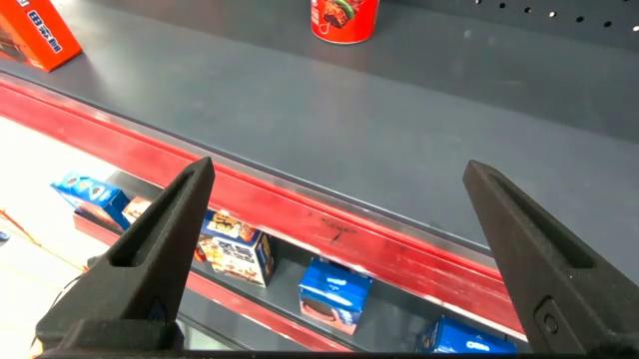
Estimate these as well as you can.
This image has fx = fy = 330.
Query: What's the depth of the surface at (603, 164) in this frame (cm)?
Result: 22.3
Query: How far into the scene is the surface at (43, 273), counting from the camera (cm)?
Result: 113.6
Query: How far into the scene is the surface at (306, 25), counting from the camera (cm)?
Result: 32.9
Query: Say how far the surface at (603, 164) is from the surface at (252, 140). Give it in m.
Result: 0.246
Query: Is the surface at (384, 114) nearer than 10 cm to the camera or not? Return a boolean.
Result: False
